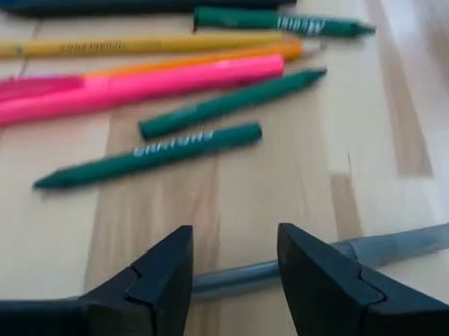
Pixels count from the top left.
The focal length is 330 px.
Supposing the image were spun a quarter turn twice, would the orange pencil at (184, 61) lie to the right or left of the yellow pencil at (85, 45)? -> Left
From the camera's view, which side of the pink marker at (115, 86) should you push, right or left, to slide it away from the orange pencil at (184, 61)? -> Right
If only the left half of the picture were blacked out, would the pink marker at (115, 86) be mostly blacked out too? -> Yes
